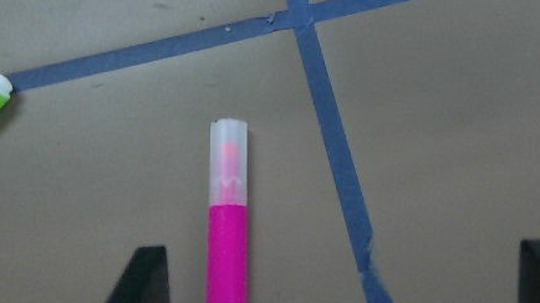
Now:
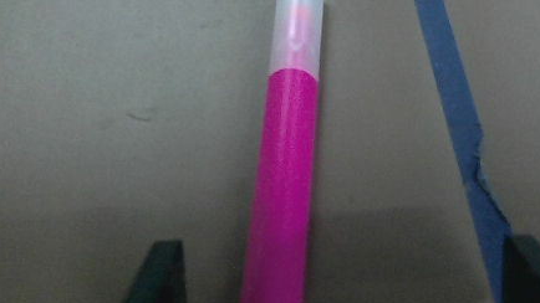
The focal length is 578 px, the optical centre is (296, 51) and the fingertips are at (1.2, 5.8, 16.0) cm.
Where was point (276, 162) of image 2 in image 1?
[219, 283]
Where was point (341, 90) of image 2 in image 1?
[266, 207]
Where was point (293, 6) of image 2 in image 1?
[222, 148]
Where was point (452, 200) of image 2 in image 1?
[351, 288]
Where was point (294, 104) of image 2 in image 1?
[229, 233]
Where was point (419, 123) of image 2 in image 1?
[326, 228]
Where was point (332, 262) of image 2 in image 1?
out of view
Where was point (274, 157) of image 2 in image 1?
[217, 279]
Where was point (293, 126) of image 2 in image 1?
[229, 252]
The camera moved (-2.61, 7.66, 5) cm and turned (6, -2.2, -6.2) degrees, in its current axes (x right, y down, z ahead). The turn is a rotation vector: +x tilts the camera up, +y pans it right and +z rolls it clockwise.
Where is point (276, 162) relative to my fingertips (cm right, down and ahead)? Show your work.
Match in image 1: (219, 283)
Lens distortion: small
With the camera's turn undone = (219, 283) rotated by (-6, 2.2, 6.2) degrees = (209, 346)
Disparity in y = 346 - 162 = 184 px
Pixels from centre = 346 - 51 = 295 px
Depth = (focal length * move down - pixels from centre * move ahead) / disparity = (578 * 7.66 - 295 * 5) / 184 = (4427.48 - 1475) / 184 = 2952.48 / 184 = 16.0 cm
Right of the camera = (x - centre x) * depth / focal length = (276 - 296) * 16.0 / 578 = -0.6 cm
Down from the camera = (y - centre y) * depth / focal length = (162 - 51) * 16.0 / 578 = 3.1 cm
From the fingertips = (right, down, depth) - fingertips = (-0.6, 3.1, 16.0) - (1.2, 5.8, 16.0) = (-1.8, -2.7, 0.0) cm
Between the fingers? no
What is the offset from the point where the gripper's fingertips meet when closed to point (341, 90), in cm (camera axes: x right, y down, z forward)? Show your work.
Match in image 1: (266, 207)
Lens distortion: small
With the camera's turn undone = (266, 207) rotated by (-6, 2.2, 6.2) degrees = (267, 270)
Disparity in y = 270 - 90 = 180 px
Pixels from centre = 270 - 51 = 219 px
Depth = (focal length * move down - pixels from centre * move ahead) / disparity = (578 * 7.66 - 219 * 5) / 180 = (4427.48 - 1095) / 180 = 3332.48 / 180 = 18.5 cm
Right of the camera = (x - centre x) * depth / focal length = (341 - 296) * 18.5 / 578 = 1.4 cm
Down from the camera = (y - centre y) * depth / focal length = (90 - 51) * 18.5 / 578 = 1.2 cm
From the fingertips = (right, down, depth) - fingertips = (1.4, 1.2, 18.5) - (1.2, 5.8, 16.0) = (0.2, -4.6, 2.5) cm
Between the fingers? no
